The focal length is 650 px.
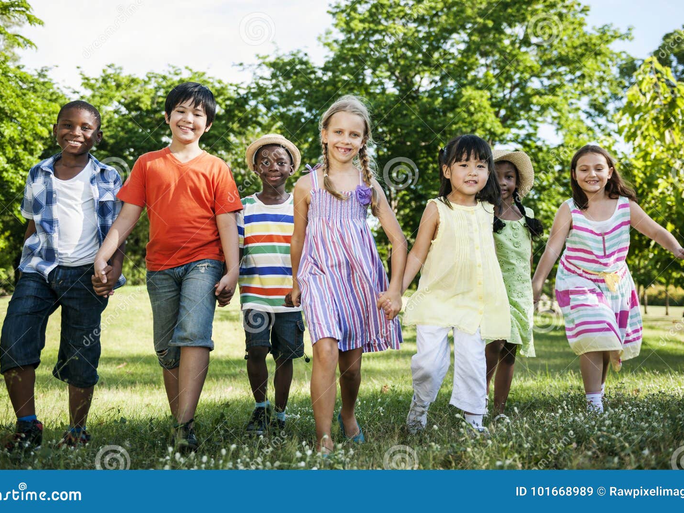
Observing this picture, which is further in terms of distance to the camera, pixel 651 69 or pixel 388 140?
pixel 388 140

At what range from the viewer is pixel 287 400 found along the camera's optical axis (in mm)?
5839

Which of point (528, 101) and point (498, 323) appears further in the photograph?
point (528, 101)

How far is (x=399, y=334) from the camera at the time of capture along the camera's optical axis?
14.5ft

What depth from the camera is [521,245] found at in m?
5.52

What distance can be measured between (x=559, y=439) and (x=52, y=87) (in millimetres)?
30989

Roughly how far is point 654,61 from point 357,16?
11.0 m

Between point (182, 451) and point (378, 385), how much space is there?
3.66 m

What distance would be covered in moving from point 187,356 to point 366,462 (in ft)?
4.35

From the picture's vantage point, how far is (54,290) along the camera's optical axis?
4272 mm

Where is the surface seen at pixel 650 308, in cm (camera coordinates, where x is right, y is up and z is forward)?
(1781, -302, 3773)

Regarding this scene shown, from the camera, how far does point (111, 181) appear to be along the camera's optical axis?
4508mm

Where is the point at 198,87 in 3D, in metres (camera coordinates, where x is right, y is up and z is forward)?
(-1.00, 1.18, 4.50)

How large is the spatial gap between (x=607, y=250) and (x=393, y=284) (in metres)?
2.12

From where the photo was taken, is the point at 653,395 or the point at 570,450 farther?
the point at 653,395

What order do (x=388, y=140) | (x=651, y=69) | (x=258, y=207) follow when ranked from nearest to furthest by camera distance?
(x=258, y=207), (x=651, y=69), (x=388, y=140)

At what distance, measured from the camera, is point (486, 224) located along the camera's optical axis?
15.7 ft

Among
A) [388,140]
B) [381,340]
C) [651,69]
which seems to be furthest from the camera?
[388,140]

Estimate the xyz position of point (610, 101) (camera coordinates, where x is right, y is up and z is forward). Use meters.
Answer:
(9.04, 5.23, 21.96)

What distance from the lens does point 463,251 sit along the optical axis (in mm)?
4690

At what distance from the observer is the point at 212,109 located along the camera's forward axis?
4.55 m

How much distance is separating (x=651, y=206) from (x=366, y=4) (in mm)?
12587

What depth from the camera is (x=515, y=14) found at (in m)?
19.5
